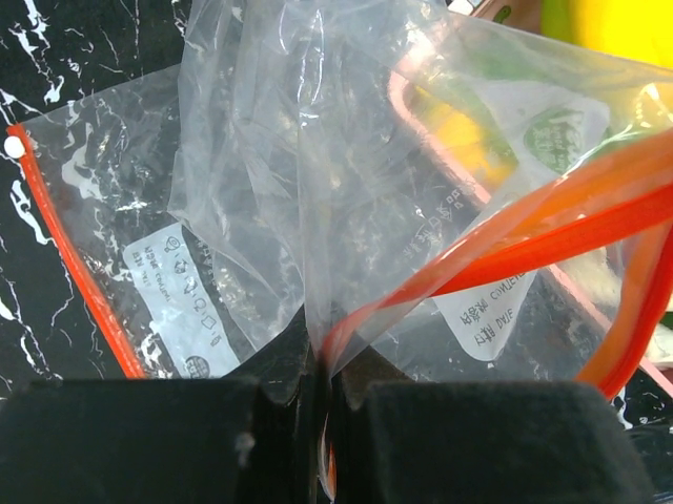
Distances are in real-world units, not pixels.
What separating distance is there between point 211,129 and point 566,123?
240 mm

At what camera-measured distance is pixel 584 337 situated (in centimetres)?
32.4

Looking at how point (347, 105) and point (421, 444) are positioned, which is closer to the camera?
point (421, 444)

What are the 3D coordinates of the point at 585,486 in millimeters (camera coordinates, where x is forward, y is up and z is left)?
(28, -16, -18)

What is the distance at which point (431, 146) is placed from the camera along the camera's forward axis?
0.890 ft

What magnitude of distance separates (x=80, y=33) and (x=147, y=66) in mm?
53

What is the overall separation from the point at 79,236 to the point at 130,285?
0.178 ft

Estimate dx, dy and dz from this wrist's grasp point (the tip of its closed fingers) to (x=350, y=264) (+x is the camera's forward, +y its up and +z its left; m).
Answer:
(0.166, 0.012, -0.018)

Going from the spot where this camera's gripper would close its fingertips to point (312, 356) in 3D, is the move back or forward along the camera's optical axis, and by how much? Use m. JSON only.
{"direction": "back", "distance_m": 0.057}

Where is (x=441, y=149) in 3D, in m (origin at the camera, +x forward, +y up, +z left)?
(0.269, 0.069, -0.073)

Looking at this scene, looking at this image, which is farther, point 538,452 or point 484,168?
point 484,168

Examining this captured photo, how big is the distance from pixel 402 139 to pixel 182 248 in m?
0.185

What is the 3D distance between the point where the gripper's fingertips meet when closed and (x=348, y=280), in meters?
0.165

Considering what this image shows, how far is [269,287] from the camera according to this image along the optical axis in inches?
12.85

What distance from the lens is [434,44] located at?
0.275 meters

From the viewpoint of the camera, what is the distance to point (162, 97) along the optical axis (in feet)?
0.988

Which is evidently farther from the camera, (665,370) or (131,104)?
(131,104)

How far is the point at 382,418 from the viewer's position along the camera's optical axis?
0.102 feet

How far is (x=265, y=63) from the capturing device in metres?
0.292

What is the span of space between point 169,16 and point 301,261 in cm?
20.1

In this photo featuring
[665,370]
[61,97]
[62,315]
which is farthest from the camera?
[62,315]

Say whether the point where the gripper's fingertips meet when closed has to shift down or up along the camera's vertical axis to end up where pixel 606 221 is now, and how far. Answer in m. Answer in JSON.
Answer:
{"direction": "up", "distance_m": 0.028}

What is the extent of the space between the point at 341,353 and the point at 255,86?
10.02 inches

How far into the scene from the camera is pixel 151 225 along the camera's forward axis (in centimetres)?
31.9

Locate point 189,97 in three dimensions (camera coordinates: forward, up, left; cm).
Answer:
(30.1, 11.6, 10.2)

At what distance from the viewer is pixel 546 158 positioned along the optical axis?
0.256 meters

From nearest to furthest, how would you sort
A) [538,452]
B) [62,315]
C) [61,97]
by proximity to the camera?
[538,452] < [61,97] < [62,315]
